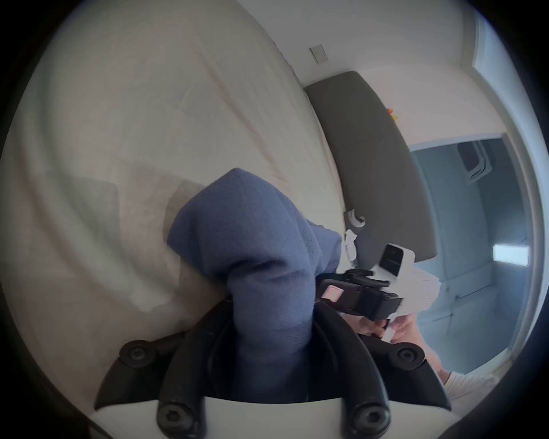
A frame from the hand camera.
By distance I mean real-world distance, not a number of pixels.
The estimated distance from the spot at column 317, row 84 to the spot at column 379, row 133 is 27.2 in.
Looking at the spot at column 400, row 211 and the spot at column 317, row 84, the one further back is the spot at column 317, row 84.
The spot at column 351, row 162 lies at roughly 33.6 in from the camera.
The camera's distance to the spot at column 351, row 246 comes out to 24.9 in.
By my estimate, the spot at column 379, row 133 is 30.1 in from the camera.
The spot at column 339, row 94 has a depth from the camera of 35.6 in.
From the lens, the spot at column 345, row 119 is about 34.6 in away.
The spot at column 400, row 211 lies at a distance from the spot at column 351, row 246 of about 14.8 in.
